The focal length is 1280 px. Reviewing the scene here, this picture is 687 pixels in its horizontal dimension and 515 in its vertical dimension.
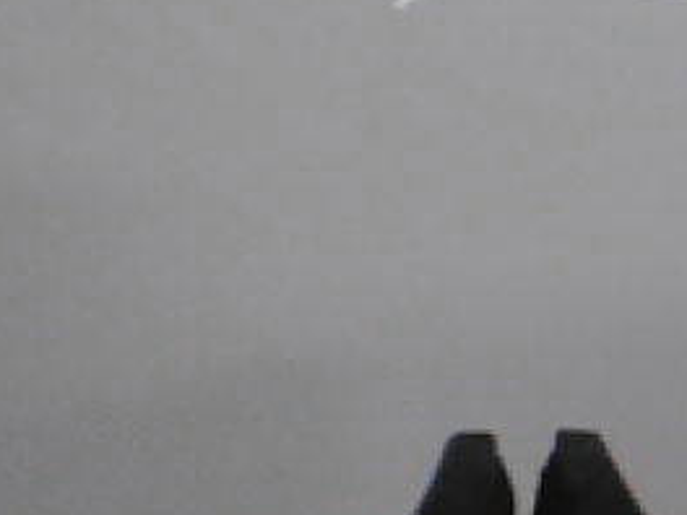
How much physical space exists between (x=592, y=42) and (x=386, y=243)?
52 mm

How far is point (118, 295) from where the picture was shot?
0.739 ft

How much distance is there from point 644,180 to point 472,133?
0.032 m

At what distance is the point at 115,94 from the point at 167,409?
2.16 inches

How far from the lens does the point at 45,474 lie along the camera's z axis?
0.222 m

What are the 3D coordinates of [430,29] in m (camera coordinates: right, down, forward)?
(0.015, -0.041, 0.228)

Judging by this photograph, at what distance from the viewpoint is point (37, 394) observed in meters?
0.223

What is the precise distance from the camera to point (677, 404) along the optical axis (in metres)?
0.217

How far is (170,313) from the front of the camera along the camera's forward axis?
224mm

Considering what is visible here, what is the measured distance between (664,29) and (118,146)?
0.324 ft

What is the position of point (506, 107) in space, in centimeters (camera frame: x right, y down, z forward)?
(2.9, -2.7, 22.6)

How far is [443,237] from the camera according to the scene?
0.223 metres

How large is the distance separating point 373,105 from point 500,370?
52mm

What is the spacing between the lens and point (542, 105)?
0.226 metres

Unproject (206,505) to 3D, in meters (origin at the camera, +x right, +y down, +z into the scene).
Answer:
(-0.022, 0.040, 0.220)

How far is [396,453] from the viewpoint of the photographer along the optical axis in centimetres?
21.9

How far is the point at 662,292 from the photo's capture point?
22.0 cm
